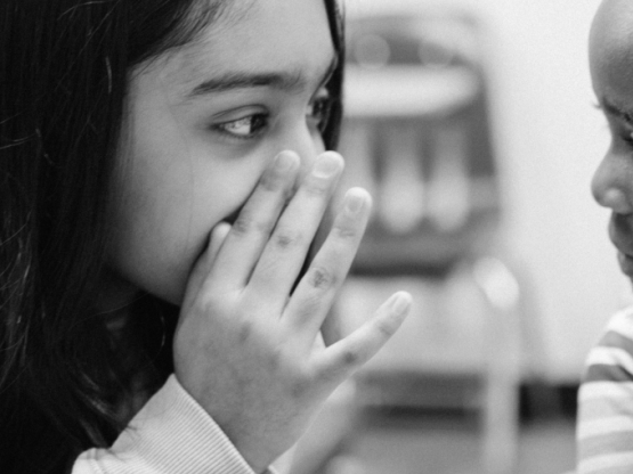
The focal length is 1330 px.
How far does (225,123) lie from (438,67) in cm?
220

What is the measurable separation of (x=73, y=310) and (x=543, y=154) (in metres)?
2.38

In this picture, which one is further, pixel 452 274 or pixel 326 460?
pixel 452 274

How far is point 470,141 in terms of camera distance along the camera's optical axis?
3018mm

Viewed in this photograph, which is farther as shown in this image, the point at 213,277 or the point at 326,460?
the point at 326,460

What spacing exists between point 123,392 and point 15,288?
15 cm

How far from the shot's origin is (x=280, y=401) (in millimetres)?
859

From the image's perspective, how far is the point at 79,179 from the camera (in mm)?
894

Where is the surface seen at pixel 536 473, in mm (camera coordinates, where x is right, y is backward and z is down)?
(469, -2813, 507)

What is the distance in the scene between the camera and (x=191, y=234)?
2.99 ft

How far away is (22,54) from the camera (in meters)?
0.90

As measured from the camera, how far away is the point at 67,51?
884 millimetres

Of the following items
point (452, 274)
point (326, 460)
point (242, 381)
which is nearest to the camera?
point (242, 381)

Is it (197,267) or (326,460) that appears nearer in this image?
(197,267)

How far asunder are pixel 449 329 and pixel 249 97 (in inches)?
101

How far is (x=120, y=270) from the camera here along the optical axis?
3.19 feet

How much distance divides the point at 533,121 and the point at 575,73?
0.15 meters

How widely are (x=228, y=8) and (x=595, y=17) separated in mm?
240

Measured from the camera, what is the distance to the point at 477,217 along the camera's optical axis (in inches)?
114

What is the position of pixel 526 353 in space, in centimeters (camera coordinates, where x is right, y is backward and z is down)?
(51, -320, 29)

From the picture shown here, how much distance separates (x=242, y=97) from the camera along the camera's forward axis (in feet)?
2.91

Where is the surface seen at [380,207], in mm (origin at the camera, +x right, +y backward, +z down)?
(148, -3074, -67)

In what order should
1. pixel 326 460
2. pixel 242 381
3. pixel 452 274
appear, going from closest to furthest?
pixel 242 381
pixel 326 460
pixel 452 274
